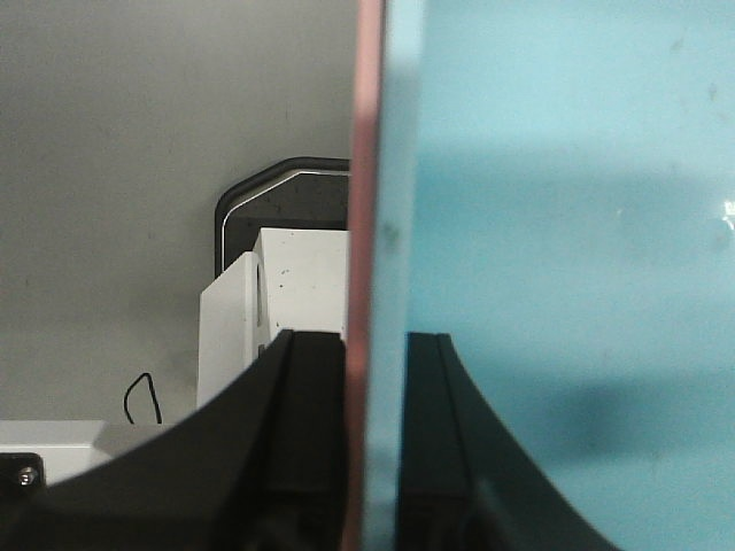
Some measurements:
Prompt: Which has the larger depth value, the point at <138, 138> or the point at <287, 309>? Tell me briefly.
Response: The point at <138, 138> is farther.

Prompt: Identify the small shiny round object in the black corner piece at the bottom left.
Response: It looks like the metal head of a screw or bolt.

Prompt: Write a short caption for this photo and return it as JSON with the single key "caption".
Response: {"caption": "A close, blurry light blue panel with a reddish edge beside a grey surface and white boxy parts"}

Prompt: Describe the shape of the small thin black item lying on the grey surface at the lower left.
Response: A bent, open loop

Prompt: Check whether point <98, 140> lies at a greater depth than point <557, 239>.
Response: yep

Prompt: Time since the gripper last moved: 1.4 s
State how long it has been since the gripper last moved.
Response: 1.4 s

